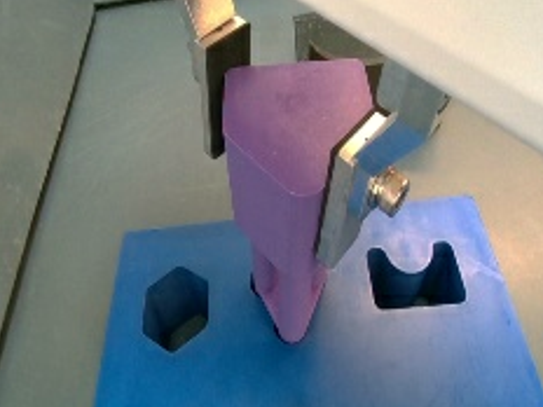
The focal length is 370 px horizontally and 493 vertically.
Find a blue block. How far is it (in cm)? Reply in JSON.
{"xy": [403, 361], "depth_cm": 18.9}
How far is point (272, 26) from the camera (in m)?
0.41
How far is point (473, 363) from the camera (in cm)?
18.5
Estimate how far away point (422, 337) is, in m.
0.19
